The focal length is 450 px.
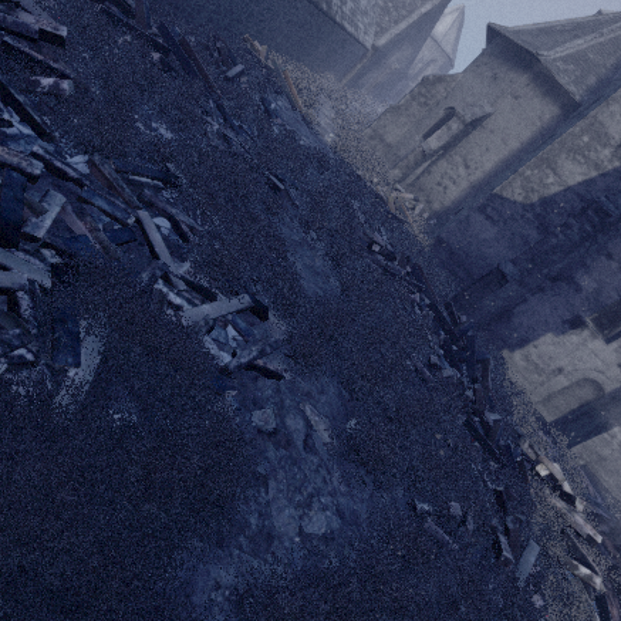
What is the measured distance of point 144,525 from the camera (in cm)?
366

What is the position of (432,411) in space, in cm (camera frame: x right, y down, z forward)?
(215, 174, 825)

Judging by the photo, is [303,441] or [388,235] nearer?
[303,441]

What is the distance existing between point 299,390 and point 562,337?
35.0 ft

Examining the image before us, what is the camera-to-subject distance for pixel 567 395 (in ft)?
47.3

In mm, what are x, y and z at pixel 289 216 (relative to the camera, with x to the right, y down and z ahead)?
(-454, -1978, 9305)

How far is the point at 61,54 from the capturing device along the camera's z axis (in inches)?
263

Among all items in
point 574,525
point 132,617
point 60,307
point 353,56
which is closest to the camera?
point 132,617

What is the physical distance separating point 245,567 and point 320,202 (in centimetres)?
802

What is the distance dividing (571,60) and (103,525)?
2077cm

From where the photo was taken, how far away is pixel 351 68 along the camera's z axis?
89.5ft

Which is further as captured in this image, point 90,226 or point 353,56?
point 353,56

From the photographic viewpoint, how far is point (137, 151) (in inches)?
262

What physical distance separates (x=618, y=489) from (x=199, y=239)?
15536 mm

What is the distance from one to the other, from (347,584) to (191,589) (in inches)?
71.8

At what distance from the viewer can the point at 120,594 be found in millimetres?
3205

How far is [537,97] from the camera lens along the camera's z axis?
17262mm

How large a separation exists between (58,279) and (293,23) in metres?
17.3

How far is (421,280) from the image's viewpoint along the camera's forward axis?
12618mm

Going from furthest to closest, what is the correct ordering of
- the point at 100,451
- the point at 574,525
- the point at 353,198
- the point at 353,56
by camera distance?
1. the point at 353,56
2. the point at 353,198
3. the point at 574,525
4. the point at 100,451

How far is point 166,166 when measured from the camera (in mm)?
7137

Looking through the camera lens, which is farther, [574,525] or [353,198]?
[353,198]

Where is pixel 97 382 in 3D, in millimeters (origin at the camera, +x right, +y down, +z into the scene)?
(-2026, 669, 4337)
